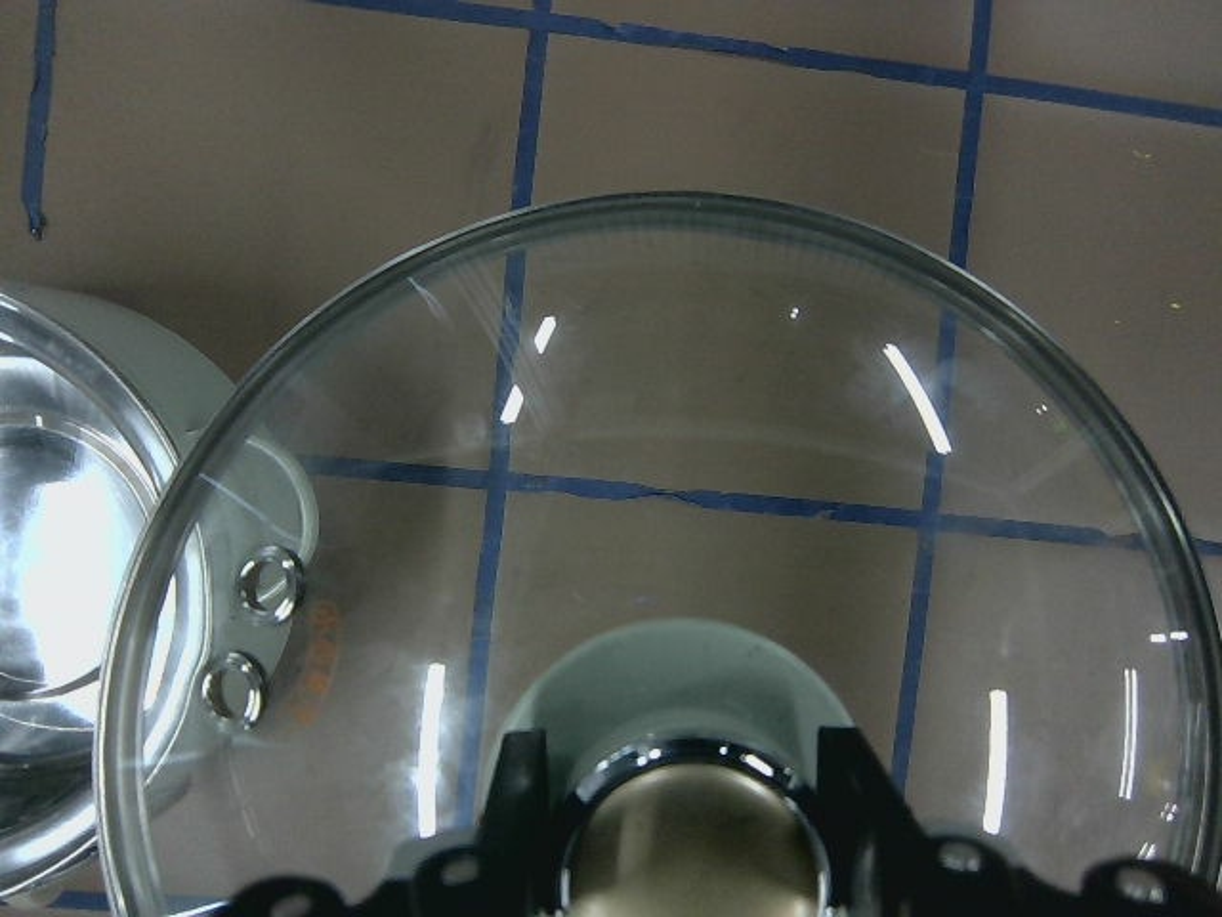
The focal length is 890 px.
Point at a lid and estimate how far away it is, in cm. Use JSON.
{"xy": [837, 505], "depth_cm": 47.7}
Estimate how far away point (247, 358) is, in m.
0.45
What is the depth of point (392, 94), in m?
0.45
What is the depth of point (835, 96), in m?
0.47
